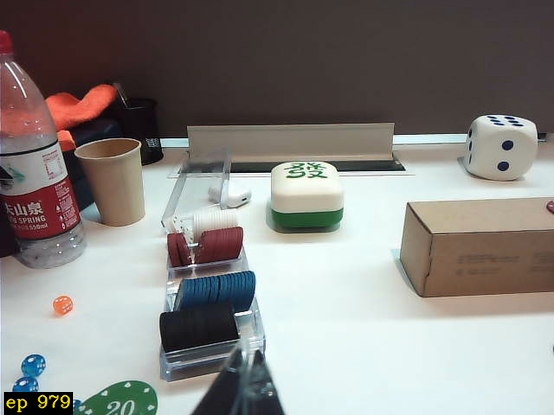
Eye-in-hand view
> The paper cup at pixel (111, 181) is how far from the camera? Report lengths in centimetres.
46.3 cm
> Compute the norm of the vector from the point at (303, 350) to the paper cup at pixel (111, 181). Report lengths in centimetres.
30.3 cm
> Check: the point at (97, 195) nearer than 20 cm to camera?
No
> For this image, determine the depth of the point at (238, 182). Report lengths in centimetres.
61.1 cm
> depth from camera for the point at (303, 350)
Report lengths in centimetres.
30.8 cm
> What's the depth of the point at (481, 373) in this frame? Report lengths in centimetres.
28.6 cm
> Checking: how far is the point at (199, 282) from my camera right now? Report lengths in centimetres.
32.4 cm
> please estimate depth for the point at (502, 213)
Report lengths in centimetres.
36.2 cm
